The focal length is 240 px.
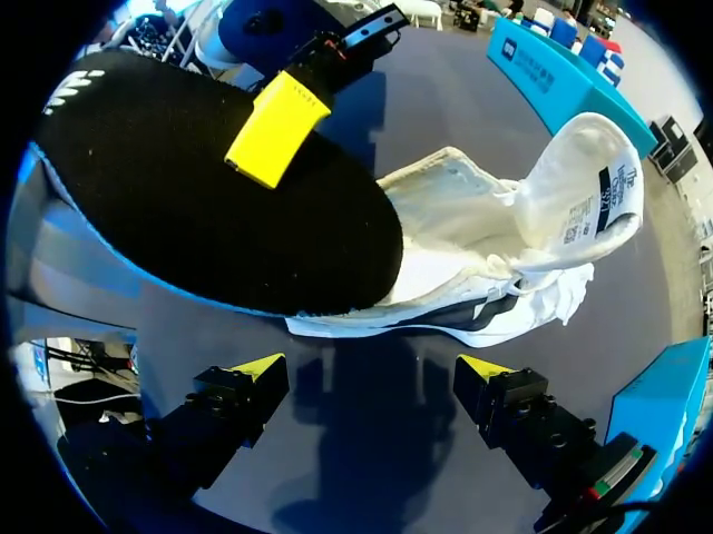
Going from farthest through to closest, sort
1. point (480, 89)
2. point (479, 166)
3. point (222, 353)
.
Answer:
point (480, 89)
point (479, 166)
point (222, 353)

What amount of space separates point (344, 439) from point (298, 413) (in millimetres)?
47

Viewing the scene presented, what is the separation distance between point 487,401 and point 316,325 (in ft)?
0.423

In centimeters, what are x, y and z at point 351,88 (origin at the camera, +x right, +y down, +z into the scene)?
(-3.2, -29.4, 28.5)

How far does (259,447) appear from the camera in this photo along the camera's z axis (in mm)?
159

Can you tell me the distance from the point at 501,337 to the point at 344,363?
0.127 meters

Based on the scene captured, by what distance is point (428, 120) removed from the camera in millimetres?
257

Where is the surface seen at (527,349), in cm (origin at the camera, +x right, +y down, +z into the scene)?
(14.8, 7.3, 17.9)

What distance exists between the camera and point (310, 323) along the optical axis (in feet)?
0.549

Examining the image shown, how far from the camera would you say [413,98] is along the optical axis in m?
0.273

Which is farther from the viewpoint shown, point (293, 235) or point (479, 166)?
point (479, 166)

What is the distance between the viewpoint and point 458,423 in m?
0.165

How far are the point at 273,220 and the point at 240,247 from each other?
1.5 cm

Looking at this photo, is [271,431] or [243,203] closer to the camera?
[243,203]

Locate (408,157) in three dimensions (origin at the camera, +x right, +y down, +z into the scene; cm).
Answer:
(4.1, -13.0, 23.8)

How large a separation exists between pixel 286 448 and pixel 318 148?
23.2 cm

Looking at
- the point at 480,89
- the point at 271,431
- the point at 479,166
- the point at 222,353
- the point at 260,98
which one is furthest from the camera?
the point at 480,89

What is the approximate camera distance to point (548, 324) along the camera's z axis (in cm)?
18.4

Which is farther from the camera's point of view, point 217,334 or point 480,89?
point 480,89

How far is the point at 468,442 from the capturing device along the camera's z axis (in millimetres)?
158

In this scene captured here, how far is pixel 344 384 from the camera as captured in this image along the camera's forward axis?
0.178 metres

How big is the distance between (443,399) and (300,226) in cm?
17.7

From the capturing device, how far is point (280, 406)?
172 mm
